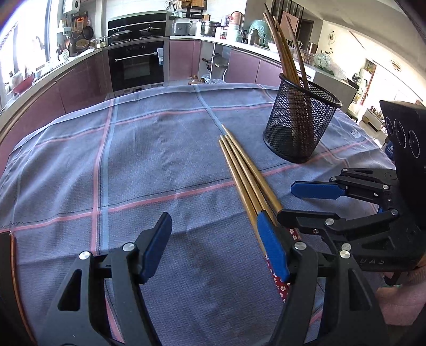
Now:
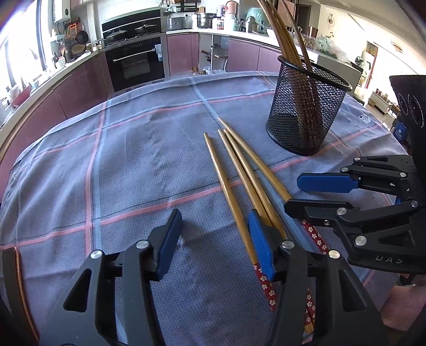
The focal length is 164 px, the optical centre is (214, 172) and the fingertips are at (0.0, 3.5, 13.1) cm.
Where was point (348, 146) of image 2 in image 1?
[336, 157]
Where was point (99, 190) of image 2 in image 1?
[108, 181]
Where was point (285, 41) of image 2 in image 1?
[286, 58]
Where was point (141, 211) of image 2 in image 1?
[150, 201]
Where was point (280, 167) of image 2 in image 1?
[274, 171]
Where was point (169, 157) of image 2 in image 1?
[176, 155]
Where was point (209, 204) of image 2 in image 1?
[212, 198]
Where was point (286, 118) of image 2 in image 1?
[282, 129]
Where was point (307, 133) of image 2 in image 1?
[299, 143]
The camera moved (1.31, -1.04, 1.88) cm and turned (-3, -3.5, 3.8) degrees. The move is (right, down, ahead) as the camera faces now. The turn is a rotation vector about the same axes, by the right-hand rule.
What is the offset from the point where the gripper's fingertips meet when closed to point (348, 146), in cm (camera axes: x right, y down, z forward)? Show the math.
Same point in image 1: (336, 157)
Lens distortion: too large to triangulate
Depth ≈ 18.8 cm
Right of the camera ≈ 20.6 cm
Down from the camera ≈ -4.0 cm
From the fingertips = (right, down, depth) - fingertips = (20.6, -4.0, 18.8) - (0.0, 3.5, 13.1) = (20.6, -7.5, 5.7) cm
Would the fingertips close on that exact spot? no
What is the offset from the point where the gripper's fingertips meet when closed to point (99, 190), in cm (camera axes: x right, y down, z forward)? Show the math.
Same point in image 1: (108, 181)
Lens distortion: too large to triangulate
Depth ≈ 13.4 cm
Right of the camera ≈ -11.4 cm
Down from the camera ≈ 1.9 cm
From the fingertips = (right, down, depth) - fingertips = (-11.4, 1.9, 13.4) - (0.0, 3.5, 13.1) = (-11.4, -1.6, 0.3) cm
Would the fingertips close on that exact spot? no
